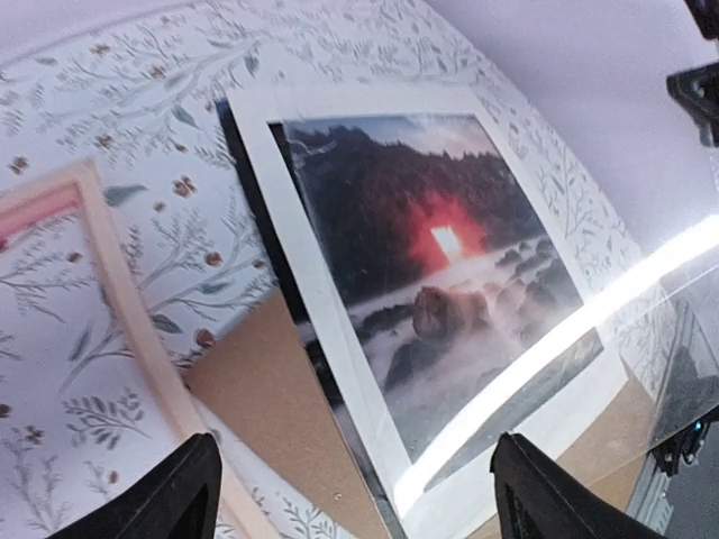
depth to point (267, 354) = 227 millimeters
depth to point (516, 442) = 83 millimeters
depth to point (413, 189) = 325 millimeters
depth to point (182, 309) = 221 millimeters
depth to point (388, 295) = 273 millimeters
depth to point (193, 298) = 226 millimeters
